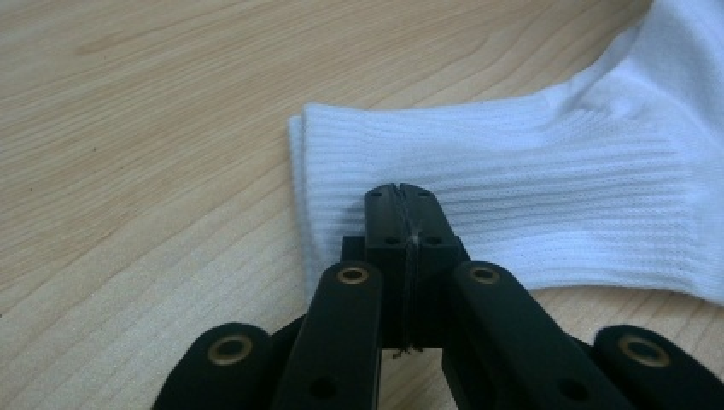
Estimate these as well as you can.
What's the camera's distance to the spot at column 120, row 178? Answer: Approximately 5.2 inches.
depth from camera for the spot at column 400, row 125 Answer: Approximately 5.3 inches.
For this image, is the camera closer to the spot at column 397, row 105 or not, when compared with the spot at column 578, row 250? True or false? Answer: False.
Estimate, in the real 3D scene, the distance from the spot at column 393, row 228 to the spot at column 397, row 105. Answer: Approximately 3.0 inches.
How far off is the spot at column 40, row 147 from whoever took this picture? Answer: Approximately 5.4 inches.
How far is it from the spot at column 40, row 147 over to the spot at column 400, row 125? Answer: Approximately 5.3 inches.
